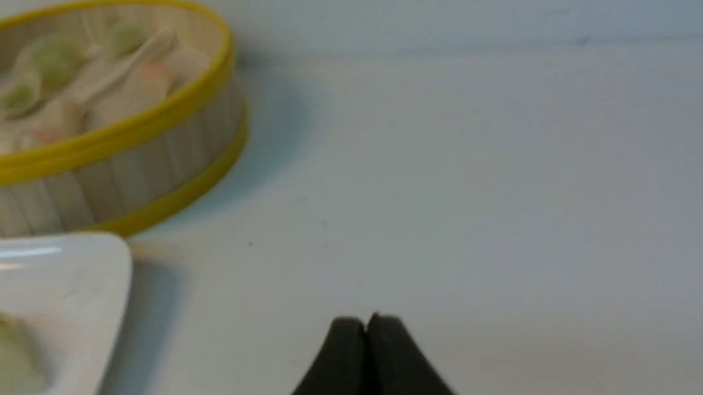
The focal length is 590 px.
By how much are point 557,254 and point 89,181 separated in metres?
0.282

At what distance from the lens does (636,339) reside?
0.945 feet

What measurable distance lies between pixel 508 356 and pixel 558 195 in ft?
0.452

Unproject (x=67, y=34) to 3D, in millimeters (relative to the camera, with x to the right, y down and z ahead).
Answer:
(-257, -147, 540)

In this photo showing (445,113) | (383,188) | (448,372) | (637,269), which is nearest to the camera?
(448,372)

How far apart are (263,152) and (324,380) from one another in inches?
14.96

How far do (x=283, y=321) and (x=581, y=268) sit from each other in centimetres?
16.6

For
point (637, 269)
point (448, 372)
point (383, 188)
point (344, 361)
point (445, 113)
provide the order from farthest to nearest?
1. point (445, 113)
2. point (383, 188)
3. point (637, 269)
4. point (448, 372)
5. point (344, 361)

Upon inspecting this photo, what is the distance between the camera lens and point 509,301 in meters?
0.314

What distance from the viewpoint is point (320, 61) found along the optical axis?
577 millimetres

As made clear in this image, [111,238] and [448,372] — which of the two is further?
[111,238]

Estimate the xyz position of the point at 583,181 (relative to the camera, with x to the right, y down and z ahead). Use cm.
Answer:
(15.2, -1.1, 39.2)

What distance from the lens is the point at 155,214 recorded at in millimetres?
397

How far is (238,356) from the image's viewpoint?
300mm

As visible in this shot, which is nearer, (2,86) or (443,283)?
(443,283)

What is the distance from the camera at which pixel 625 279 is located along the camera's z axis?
31.9cm

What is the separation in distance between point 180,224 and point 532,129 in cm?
26.6

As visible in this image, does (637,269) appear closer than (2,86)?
Yes

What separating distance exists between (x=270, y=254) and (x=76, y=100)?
0.793 feet

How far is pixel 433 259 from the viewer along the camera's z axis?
345 mm

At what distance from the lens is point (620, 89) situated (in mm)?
485

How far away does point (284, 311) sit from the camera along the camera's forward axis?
0.322 m

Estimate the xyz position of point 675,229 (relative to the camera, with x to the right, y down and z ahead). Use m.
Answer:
(0.188, 0.019, 0.348)
